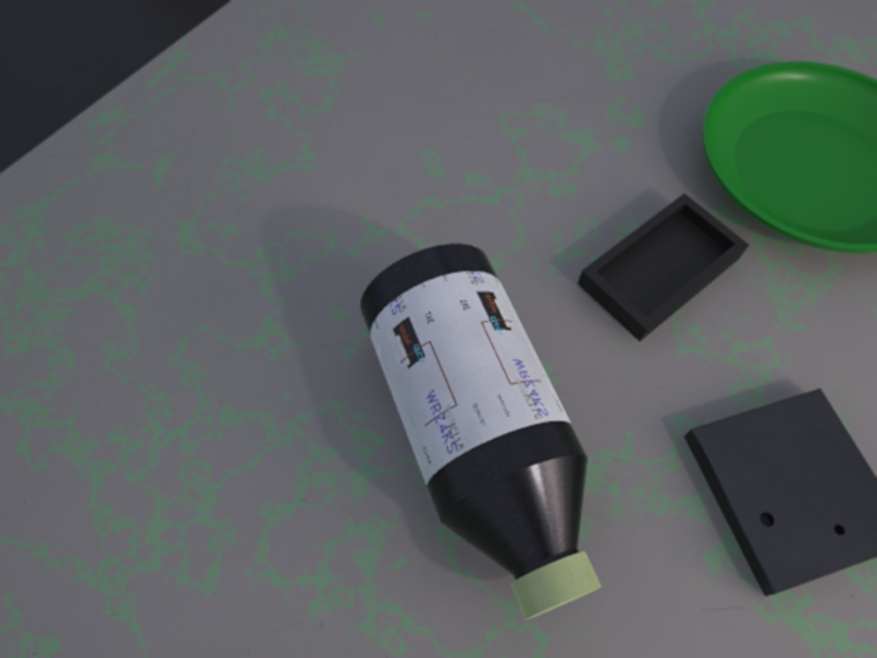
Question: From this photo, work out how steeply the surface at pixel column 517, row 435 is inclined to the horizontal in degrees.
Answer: 6

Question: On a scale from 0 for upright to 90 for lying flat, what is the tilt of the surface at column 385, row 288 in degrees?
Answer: 49

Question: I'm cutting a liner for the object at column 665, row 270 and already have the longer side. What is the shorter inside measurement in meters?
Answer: 0.033

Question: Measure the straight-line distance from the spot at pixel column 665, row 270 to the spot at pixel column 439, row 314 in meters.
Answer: 0.141

